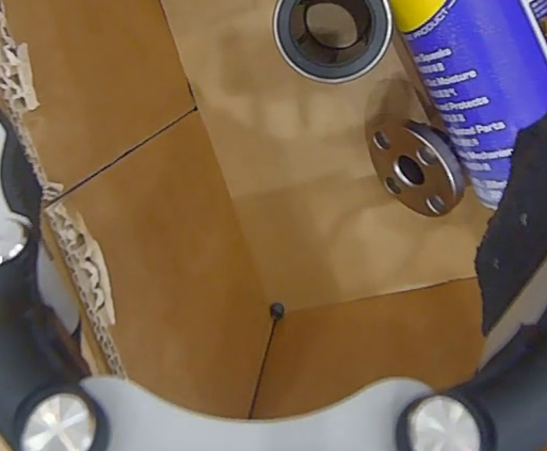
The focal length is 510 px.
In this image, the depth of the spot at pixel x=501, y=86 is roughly 8 in.
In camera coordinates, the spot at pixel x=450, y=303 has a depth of 12 in.
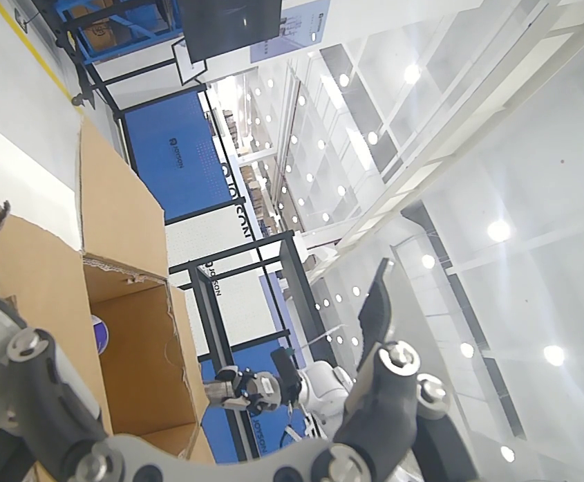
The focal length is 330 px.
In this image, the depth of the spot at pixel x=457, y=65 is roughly 183 in.
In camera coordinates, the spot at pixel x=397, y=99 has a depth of 204 in.
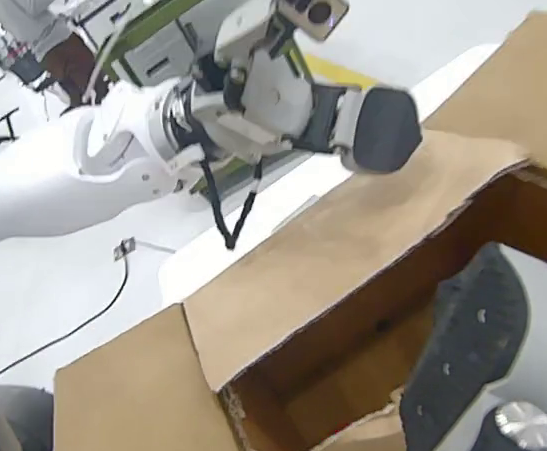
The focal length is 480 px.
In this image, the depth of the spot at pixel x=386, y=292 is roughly 16 in.
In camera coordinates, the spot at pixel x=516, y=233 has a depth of 14 in.
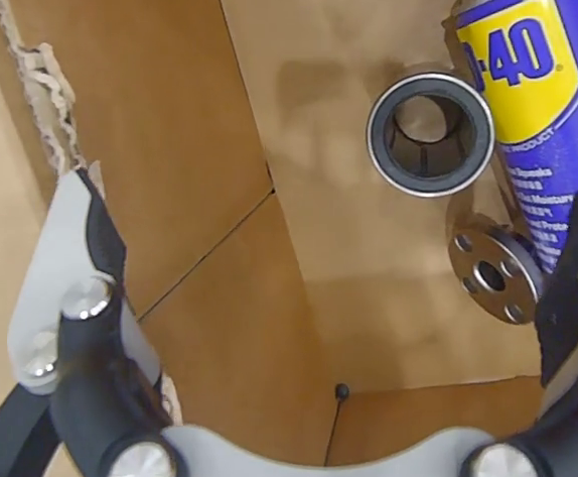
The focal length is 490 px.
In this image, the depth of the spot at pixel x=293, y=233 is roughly 12 in.
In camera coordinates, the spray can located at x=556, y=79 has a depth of 7 in.
